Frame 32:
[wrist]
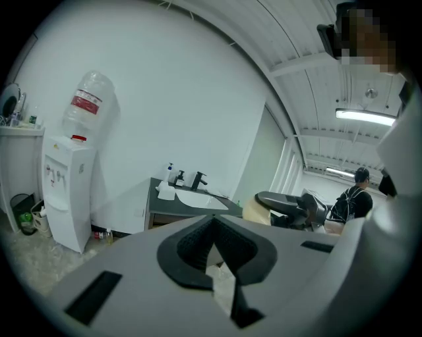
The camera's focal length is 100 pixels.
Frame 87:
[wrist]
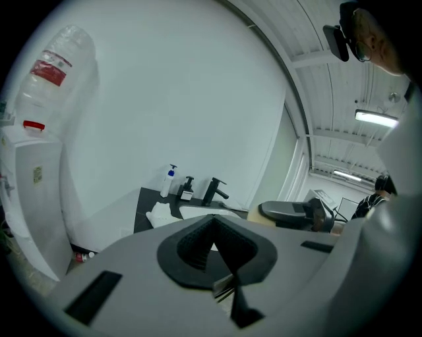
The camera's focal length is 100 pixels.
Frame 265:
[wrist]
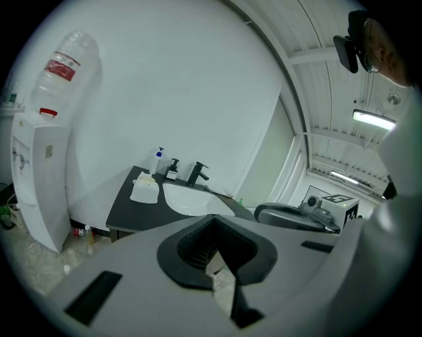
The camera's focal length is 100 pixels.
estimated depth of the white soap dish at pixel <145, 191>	29.3 centimeters
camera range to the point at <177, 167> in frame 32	88.2 centimeters
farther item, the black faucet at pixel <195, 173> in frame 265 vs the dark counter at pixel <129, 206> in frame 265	the black faucet
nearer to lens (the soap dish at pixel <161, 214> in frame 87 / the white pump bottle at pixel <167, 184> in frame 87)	the soap dish
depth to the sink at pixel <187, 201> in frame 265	65.2 centimeters
